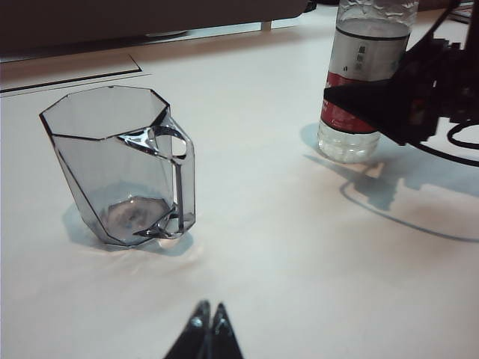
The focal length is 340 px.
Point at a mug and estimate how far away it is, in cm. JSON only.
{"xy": [120, 164], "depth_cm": 22.2}
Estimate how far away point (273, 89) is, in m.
0.528
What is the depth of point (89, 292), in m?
0.242
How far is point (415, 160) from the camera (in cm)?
37.7
